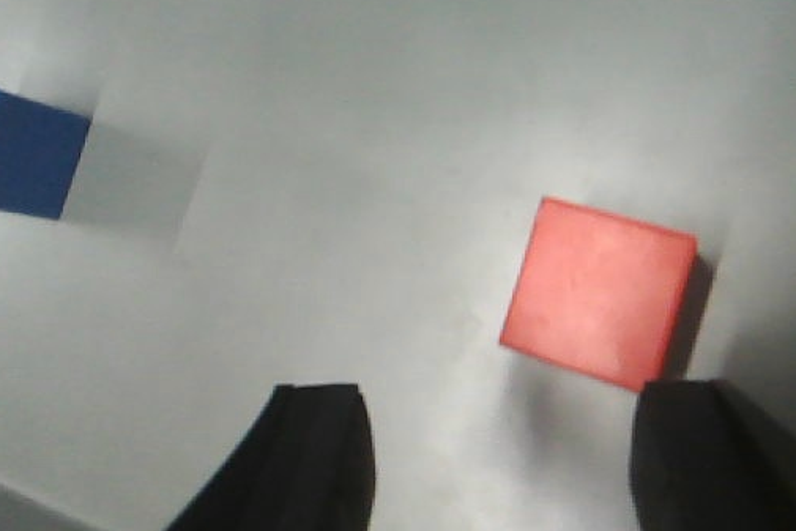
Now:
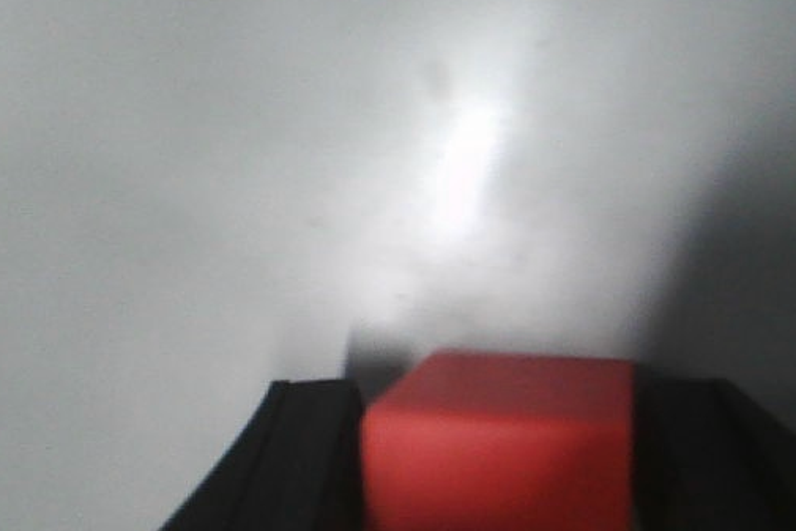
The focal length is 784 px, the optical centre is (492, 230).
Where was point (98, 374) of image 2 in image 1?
[307, 302]
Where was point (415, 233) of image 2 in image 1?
[519, 185]
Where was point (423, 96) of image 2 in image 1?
[521, 101]
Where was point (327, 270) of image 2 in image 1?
[461, 216]
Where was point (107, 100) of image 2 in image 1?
[318, 124]
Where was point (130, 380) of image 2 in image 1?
[329, 303]
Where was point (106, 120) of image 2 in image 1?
[317, 137]
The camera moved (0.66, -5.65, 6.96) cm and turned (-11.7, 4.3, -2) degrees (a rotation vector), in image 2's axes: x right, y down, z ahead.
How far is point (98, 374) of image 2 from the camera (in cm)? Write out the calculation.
Match in image 1: (307, 302)
Lens distortion: small
Without the rotation = (307, 302) rotated by (11.7, -4.3, 2) degrees = (243, 133)
Parallax in y = 133 - 374 = -241 px
Pixels from centre = 133 - 230 = -97 px
Depth = (focal length * move down - pixels from centre * move ahead) / parallax = (784 * (-5.65) - (-97) * 6.96) / (-241) = (-4429.6 - (-675.12)) / (-241) = -3754.48 / (-241) = 15.6 cm
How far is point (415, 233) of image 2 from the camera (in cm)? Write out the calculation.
Match in image 1: (519, 185)
Lens distortion: small
Without the rotation = (519, 185) rotated by (11.7, -4.3, 2) degrees = (464, 20)
Parallax in y = 20 - 233 = -213 px
Pixels from centre = 20 - 230 = -210 px
Depth = (focal length * move down - pixels from centre * move ahead) / parallax = (784 * (-5.65) - (-210) * 6.96) / (-213) = (-4429.6 - (-1461.6)) / (-213) = -2968 / (-213) = 13.9 cm
